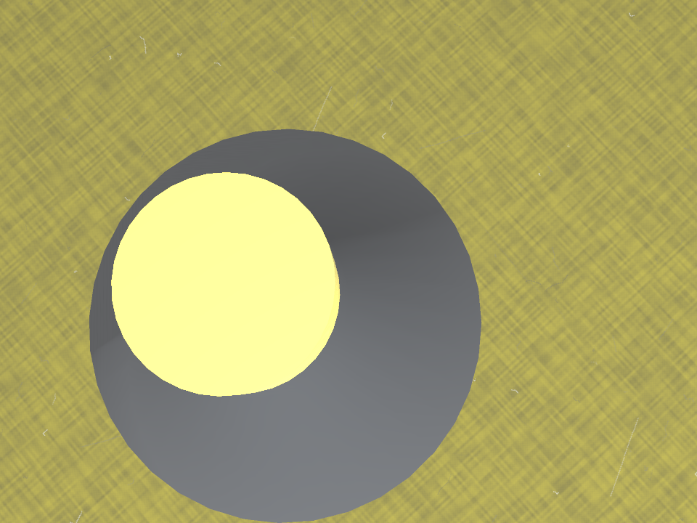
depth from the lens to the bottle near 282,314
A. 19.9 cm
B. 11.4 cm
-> B. 11.4 cm
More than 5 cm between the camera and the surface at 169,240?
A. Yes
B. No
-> A. Yes
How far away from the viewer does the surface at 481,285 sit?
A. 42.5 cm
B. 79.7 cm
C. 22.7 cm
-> A. 42.5 cm
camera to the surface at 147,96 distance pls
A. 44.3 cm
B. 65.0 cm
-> A. 44.3 cm
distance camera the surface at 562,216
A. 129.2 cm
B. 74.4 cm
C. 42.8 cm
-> C. 42.8 cm
